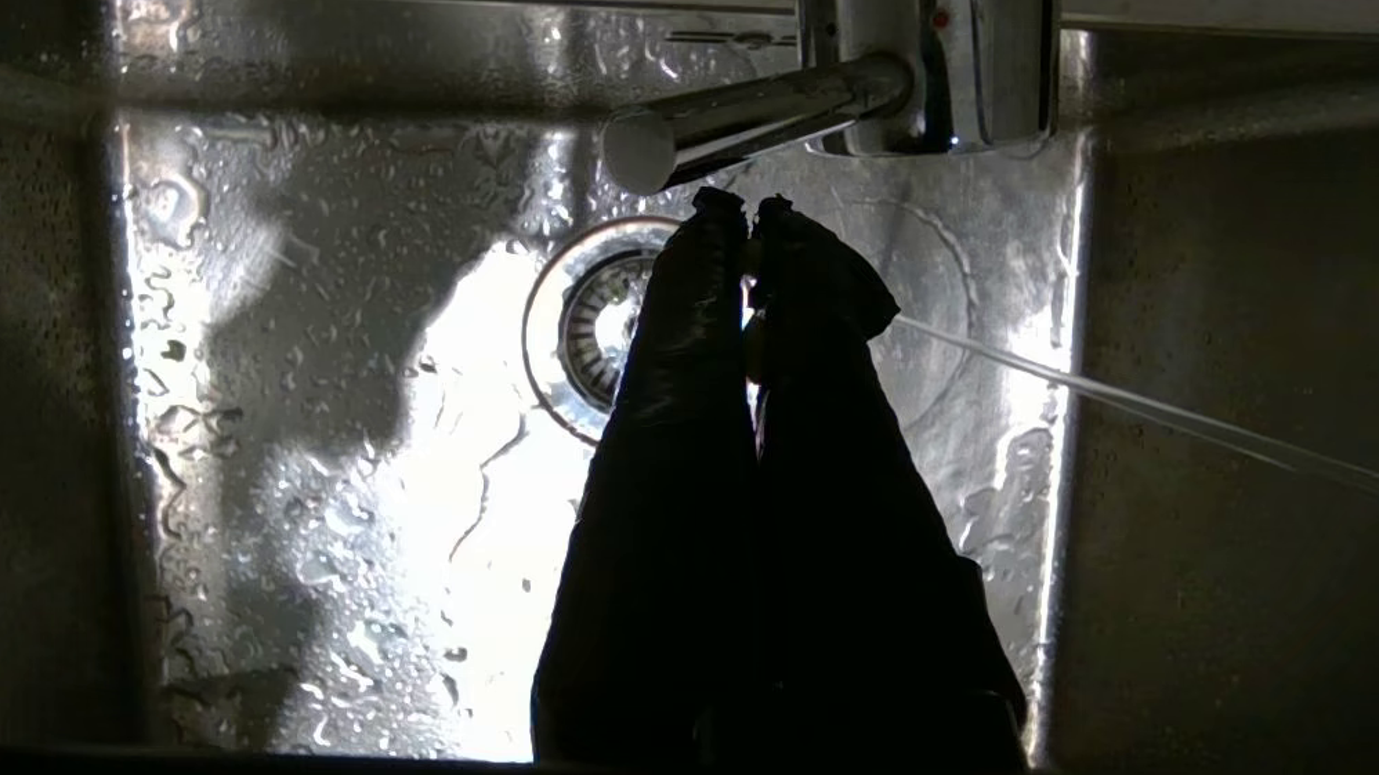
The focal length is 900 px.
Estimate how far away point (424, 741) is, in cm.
45.9
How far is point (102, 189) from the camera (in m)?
0.378
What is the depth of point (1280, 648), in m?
0.377
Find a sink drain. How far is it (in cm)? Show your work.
Location: (586, 299)
Opposite edges: (549, 411), (618, 220)
Size in the image = sqrt((618 - 549)^2 + (411 - 220)^2) = 203 px
Physical size ≈ 10.0 cm
Distance = focal length * physical size / size in the image = 900 * 10.0 / 203 = 44.3 cm
